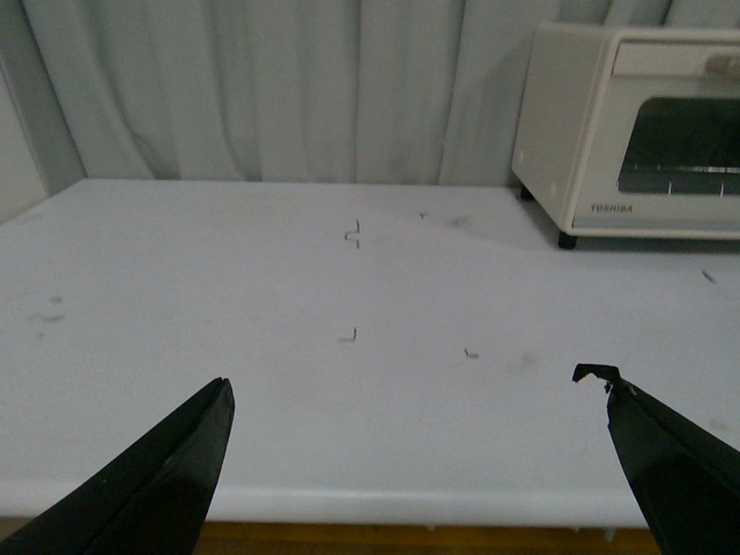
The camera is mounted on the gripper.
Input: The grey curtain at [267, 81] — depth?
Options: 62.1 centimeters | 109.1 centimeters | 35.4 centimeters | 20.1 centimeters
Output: 62.1 centimeters
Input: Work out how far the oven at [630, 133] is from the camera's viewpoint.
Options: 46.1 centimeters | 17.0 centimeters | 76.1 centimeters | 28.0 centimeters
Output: 46.1 centimeters
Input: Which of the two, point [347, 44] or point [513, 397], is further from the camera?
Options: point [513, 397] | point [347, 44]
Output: point [347, 44]
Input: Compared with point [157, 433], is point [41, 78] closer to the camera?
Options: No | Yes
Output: No
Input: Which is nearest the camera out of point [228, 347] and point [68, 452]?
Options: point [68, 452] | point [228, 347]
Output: point [68, 452]
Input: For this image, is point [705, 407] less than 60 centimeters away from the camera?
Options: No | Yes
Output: Yes
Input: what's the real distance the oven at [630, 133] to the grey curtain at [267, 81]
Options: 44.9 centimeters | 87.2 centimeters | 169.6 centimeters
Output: 44.9 centimeters
